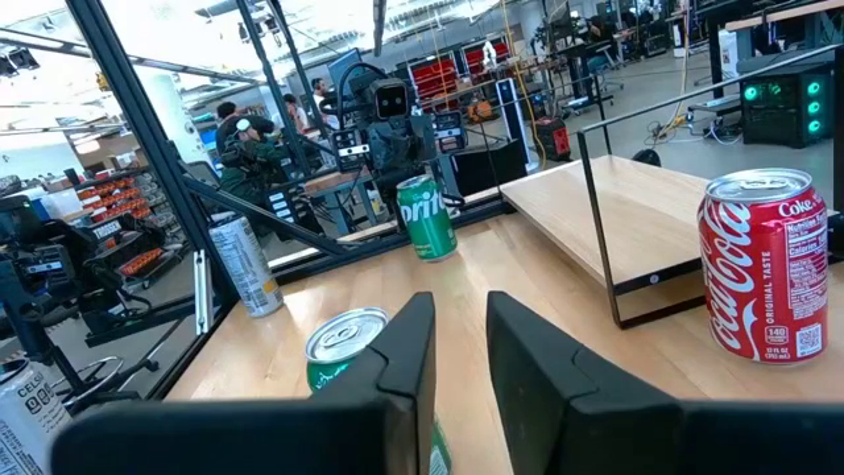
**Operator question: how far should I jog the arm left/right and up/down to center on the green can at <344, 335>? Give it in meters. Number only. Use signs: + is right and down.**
-0.056, 0.087

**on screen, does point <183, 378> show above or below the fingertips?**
Below.

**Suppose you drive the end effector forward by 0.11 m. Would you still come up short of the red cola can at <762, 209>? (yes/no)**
Yes.

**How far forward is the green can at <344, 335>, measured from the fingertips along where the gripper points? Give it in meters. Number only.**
0.120

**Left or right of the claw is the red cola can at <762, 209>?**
right

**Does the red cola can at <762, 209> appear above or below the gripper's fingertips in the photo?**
Above.

